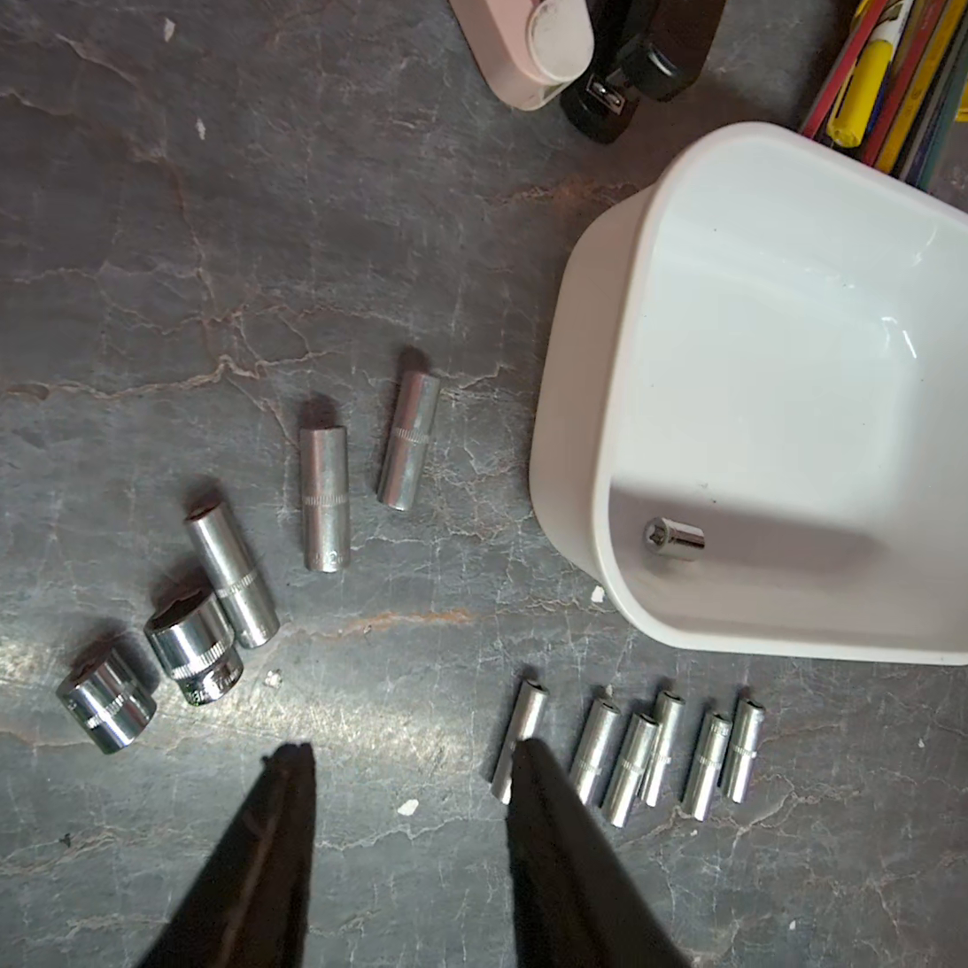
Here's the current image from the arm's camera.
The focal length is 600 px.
fingertips → the long socket seen at (531, 696): 17.3 cm
end effector tip to the chrome socket seen at (248, 604) distance: 12.4 cm
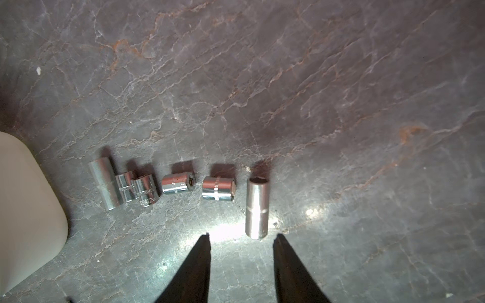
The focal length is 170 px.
fingertips → the chrome cylindrical socket seen at (258, 184): 5.1 cm
